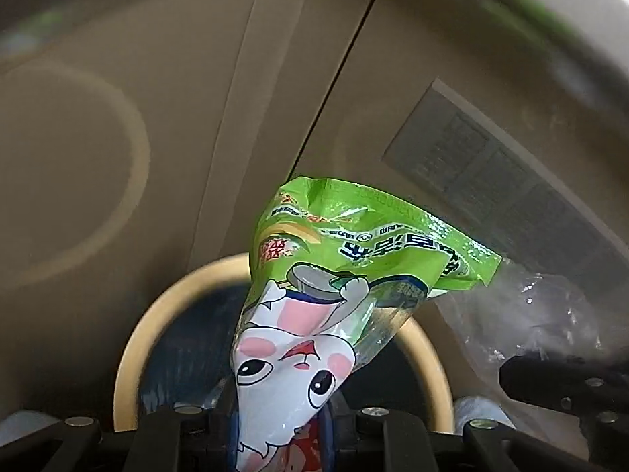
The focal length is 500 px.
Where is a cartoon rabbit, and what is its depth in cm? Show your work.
Location: (292, 356)
Endpoints: (232, 358), (338, 385)
Size in pixels = sqrt((338 - 232)**2 + (385 - 358)**2) = 109 px
Real size ~ 2.9 cm
Distance = focal length * real size / size in pixels = 500 * 2.9 / 109 = 13.3 cm
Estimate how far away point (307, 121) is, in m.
0.41
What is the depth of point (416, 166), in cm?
37.2
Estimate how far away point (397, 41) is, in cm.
31.0
